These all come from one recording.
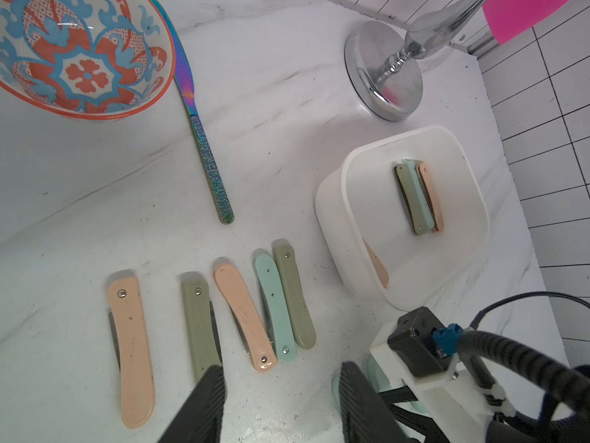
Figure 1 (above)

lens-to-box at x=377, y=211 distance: 378 millimeters.
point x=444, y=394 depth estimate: 203 millimeters.
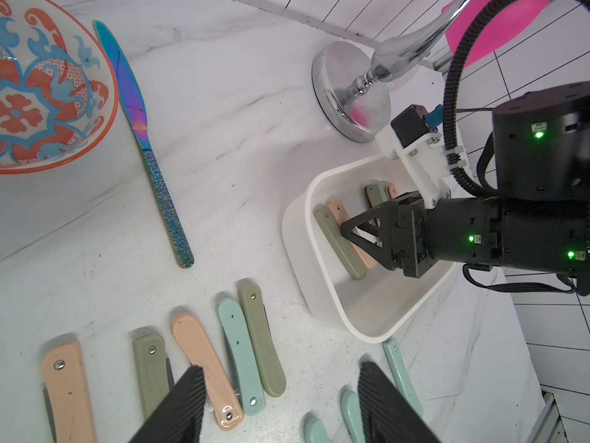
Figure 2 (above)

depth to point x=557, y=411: 618 millimeters.
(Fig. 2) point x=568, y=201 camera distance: 213 millimeters.
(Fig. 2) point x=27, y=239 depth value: 176 millimeters.
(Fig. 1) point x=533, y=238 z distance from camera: 642 millimeters.
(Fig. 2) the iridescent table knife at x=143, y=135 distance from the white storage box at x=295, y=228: 162 millimeters.
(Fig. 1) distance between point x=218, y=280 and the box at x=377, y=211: 233 millimeters.
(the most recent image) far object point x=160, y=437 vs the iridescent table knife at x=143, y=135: The iridescent table knife at x=143, y=135.
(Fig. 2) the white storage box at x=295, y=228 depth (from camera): 270 millimeters.
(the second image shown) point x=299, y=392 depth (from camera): 278 millimeters.
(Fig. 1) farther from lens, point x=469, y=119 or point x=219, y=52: Point x=469, y=119.
